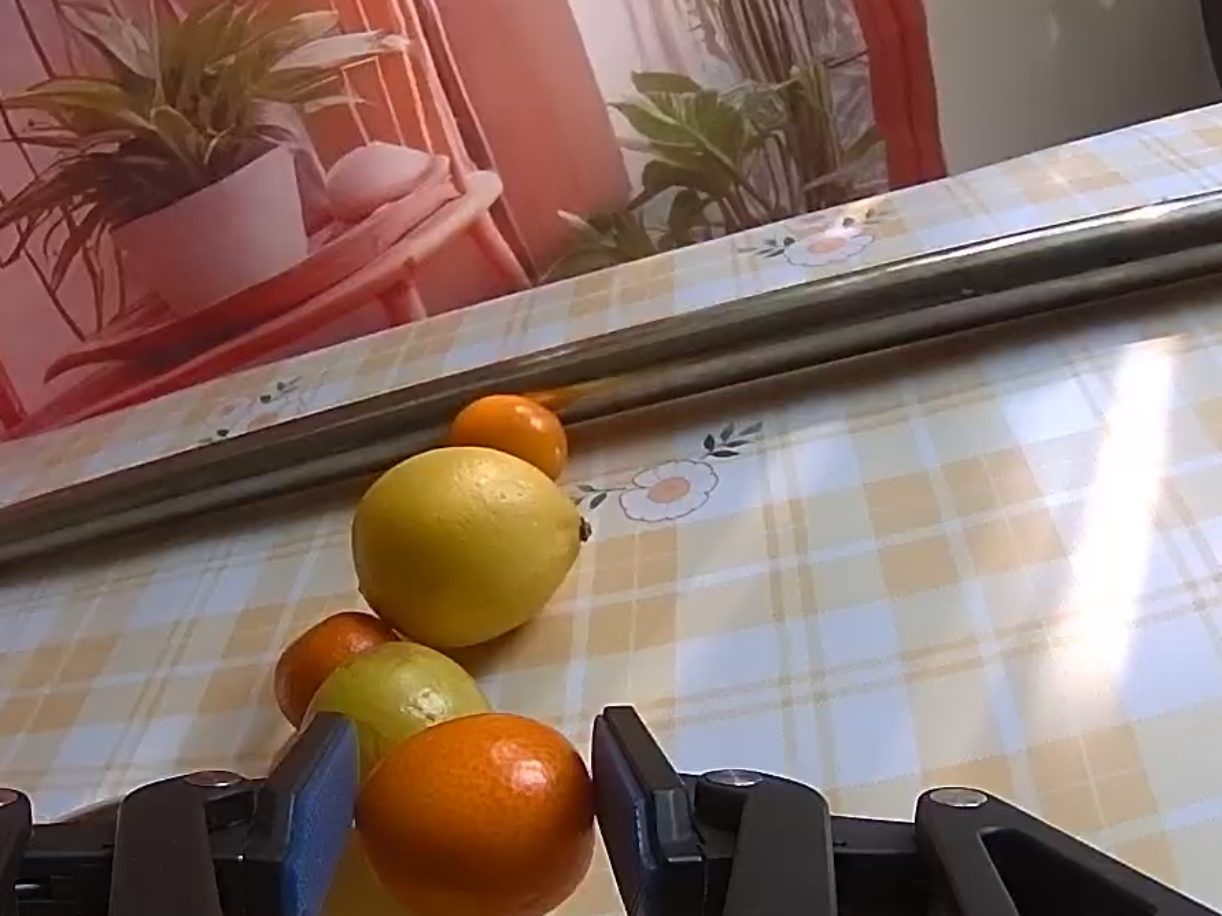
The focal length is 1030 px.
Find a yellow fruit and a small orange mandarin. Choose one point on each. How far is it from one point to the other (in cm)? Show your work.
Yellow fruit: pixel (395, 687), depth ≈ 22.9 cm
Small orange mandarin: pixel (502, 416), depth ≈ 33.2 cm
Difference in the image plane ≈ 7.4 cm
Depth difference = 33.2 − 22.9 = 10.3 cm
Distance = √(difference in the image plane² + depth difference²) = √(7.4² + 10.3²) = 12.7 cm
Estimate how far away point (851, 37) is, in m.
0.853
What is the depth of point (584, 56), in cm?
78.1
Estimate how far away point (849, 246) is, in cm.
40.5
